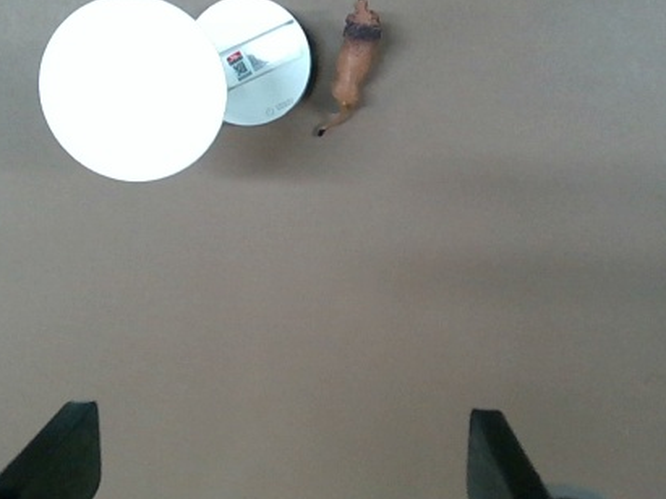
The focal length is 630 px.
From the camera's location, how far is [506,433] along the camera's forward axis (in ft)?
0.46

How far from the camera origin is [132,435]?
699 mm

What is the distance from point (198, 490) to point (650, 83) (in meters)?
0.64

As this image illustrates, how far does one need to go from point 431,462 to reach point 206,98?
48.8 cm

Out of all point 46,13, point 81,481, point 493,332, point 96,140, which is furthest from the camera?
point 493,332

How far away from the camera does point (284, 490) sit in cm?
71.4

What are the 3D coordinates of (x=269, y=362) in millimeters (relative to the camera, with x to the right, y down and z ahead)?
(-67, 119, 676)

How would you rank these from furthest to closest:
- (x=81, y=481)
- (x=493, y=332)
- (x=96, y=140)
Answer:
(x=493, y=332) → (x=96, y=140) → (x=81, y=481)

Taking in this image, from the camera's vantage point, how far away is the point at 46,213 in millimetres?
636

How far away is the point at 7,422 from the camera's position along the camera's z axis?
0.70m

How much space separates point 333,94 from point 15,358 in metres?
0.44

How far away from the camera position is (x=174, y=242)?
0.64 meters

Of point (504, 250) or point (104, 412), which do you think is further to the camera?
point (104, 412)

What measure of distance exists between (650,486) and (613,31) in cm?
49.1

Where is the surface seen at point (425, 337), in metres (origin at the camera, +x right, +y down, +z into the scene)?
(0.097, 0.092, 0.668)

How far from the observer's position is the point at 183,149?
1.317ft

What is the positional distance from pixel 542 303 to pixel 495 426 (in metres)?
0.55

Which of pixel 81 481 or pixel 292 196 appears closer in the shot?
pixel 81 481

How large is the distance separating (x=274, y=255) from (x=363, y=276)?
0.309ft

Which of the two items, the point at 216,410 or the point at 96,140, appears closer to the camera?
the point at 96,140

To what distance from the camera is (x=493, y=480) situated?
130 millimetres

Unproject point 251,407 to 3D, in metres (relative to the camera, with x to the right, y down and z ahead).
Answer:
(-0.088, 0.170, 0.689)

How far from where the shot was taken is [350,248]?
64.5 cm
